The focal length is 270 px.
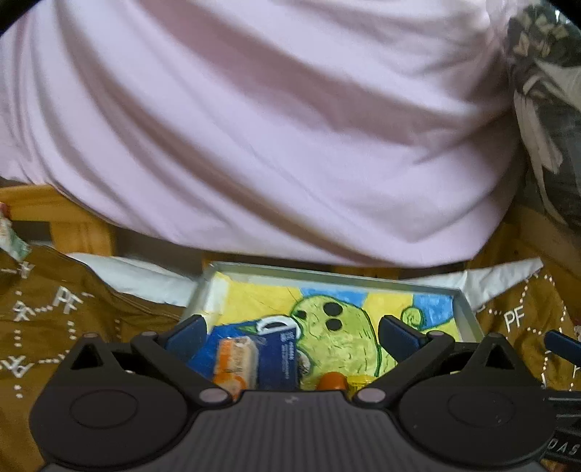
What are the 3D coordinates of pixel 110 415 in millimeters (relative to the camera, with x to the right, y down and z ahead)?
(-42, 38, 43)

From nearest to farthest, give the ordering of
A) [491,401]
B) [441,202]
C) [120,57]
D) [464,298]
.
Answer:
1. [491,401]
2. [120,57]
3. [464,298]
4. [441,202]

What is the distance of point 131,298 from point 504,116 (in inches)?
27.34

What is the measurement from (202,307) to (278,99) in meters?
0.271

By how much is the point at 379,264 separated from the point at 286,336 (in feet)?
0.553

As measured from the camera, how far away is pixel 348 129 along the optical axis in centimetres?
33.0

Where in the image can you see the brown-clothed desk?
(55, 309)

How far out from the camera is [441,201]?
0.363 meters

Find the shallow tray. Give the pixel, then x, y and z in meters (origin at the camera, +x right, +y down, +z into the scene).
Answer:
[467,309], at (0.240, 0.079, 0.310)

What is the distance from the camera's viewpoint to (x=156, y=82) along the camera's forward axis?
0.754 ft

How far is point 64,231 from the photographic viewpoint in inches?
11.67

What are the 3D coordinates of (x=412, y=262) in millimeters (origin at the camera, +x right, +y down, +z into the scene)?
(176, 15, 370)

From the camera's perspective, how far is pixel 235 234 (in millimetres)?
321

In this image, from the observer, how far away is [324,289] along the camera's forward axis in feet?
1.165

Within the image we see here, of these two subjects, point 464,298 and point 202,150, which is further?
point 464,298

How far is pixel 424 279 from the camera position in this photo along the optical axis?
37.9cm

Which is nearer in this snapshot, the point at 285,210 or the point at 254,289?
the point at 285,210

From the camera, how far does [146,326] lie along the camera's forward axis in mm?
283

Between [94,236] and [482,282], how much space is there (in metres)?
0.585
